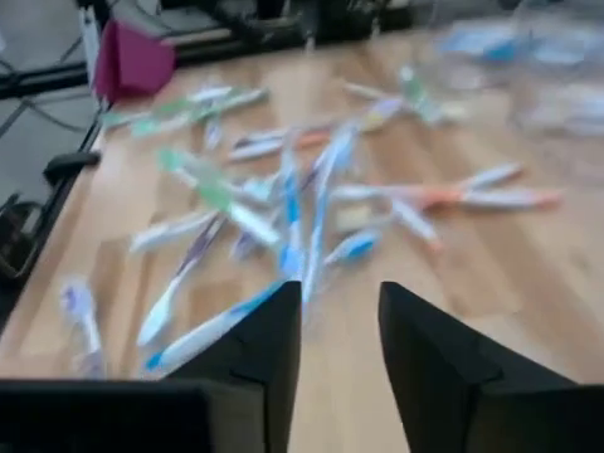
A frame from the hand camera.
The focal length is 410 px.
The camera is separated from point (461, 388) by 61 millimeters.
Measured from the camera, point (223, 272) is 316 millimeters away.
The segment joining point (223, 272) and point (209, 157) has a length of 174 millimeters.
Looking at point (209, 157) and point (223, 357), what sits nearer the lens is point (223, 357).
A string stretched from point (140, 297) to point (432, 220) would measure 237 millimeters.
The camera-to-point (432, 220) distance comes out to 333 millimeters.
